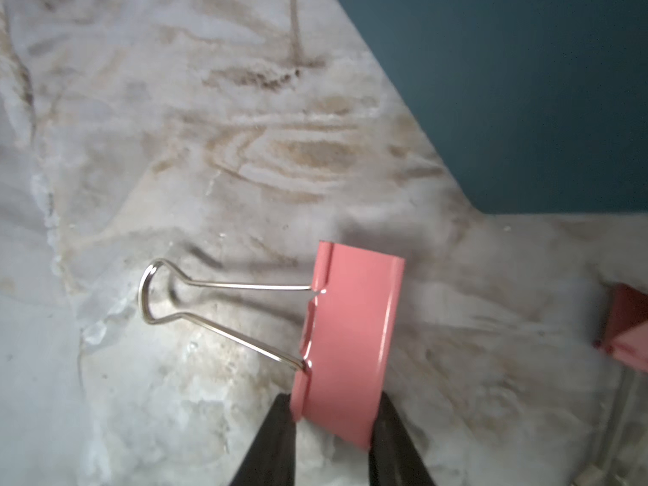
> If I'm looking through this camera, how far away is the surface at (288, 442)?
Looks like 8.0 centimetres.
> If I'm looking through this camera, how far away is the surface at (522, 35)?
Looks like 4.8 centimetres.
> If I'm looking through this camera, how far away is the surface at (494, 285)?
Looks like 10.5 centimetres.
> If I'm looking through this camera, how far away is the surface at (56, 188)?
Looks like 10.1 centimetres.
